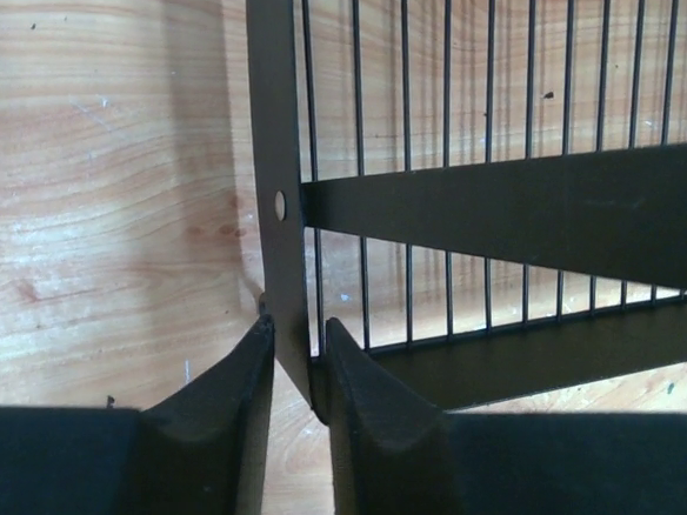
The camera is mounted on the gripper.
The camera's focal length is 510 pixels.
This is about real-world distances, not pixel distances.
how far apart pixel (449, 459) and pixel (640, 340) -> About 205 millimeters
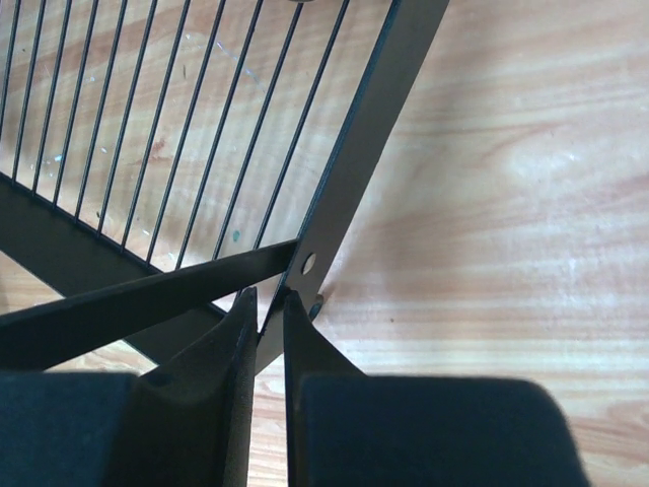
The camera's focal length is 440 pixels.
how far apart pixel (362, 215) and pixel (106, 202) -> About 150 millimeters
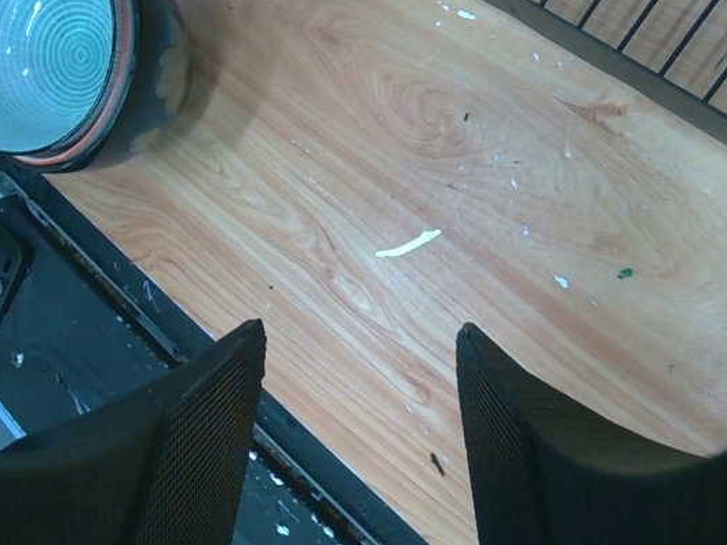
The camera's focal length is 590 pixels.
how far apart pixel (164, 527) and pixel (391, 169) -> About 218 millimeters
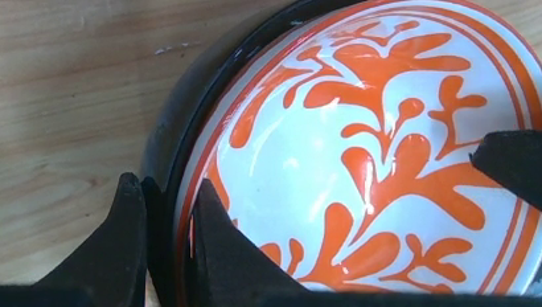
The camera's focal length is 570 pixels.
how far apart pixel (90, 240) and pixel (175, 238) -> About 24 millimeters
